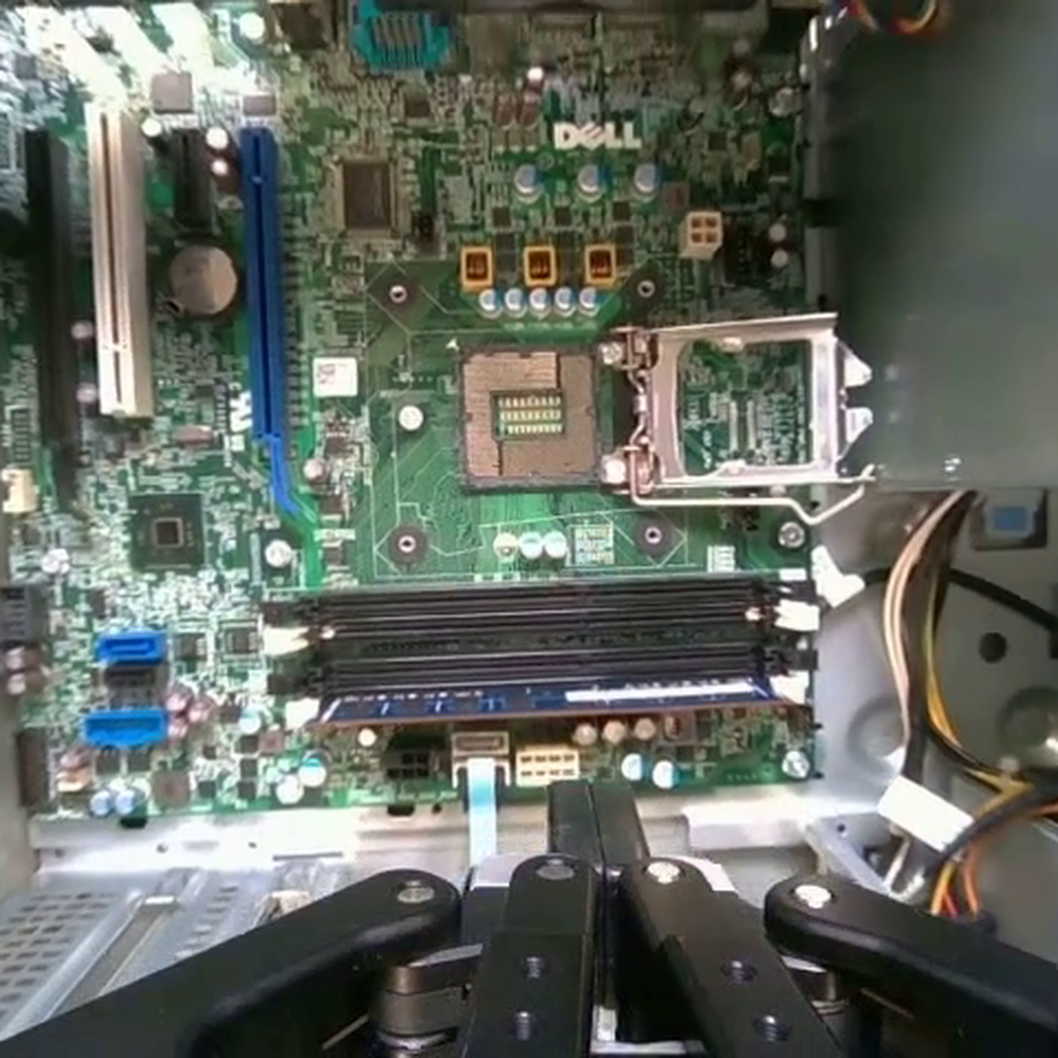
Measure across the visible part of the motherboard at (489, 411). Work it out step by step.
Real size ≈ 24.3 cm
Opposite edges: (3, 411), (838, 411)
Apparent size = 838 − 3 = 835 px
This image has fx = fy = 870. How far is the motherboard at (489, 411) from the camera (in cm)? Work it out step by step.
Depth = focal length × real size ÷ apparent size = 870 × 24.3 ÷ 835 = 25.3 cm
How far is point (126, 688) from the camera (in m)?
0.261
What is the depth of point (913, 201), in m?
0.216
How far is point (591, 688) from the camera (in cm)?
25.7
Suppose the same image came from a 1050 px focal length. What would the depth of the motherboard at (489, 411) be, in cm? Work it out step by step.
Depth = focal length × real size ÷ apparent size = 1050 × 24.3 ÷ 835 = 30.6 cm
